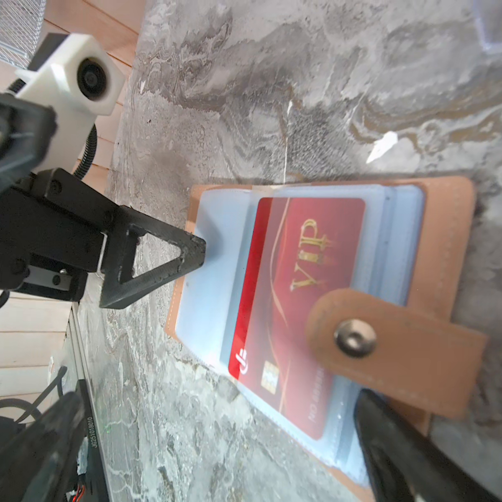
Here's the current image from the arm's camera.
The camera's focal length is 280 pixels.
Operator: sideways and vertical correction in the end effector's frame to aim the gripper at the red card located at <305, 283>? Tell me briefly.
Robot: You'd move 3.4 cm to the right and 2.4 cm up.
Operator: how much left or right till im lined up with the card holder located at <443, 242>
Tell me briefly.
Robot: I'd say 6.7 cm to the right.
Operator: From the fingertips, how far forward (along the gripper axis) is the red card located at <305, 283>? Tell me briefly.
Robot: 3.5 cm ahead.
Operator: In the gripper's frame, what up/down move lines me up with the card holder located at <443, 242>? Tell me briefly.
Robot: Shift 5.1 cm up.
